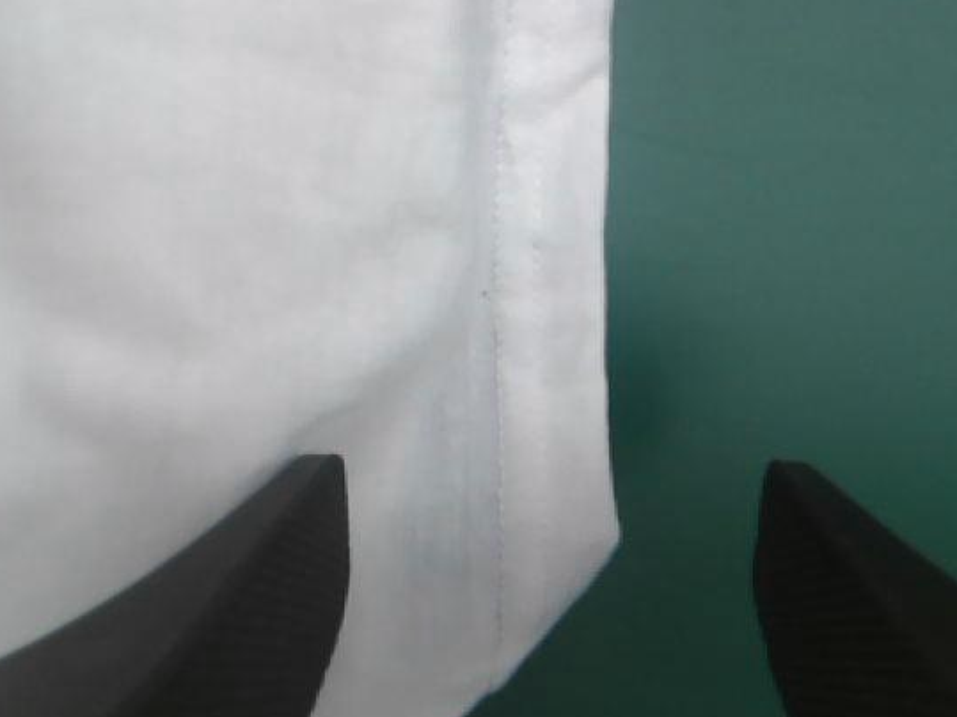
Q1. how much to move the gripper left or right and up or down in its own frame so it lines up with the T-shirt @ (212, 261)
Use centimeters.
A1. It's 4.6 centimeters left and 3.5 centimeters up in the gripper's frame.

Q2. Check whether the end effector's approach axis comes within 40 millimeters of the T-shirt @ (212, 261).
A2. No

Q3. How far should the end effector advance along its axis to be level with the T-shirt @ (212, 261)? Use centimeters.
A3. 1.0 centimeters more.

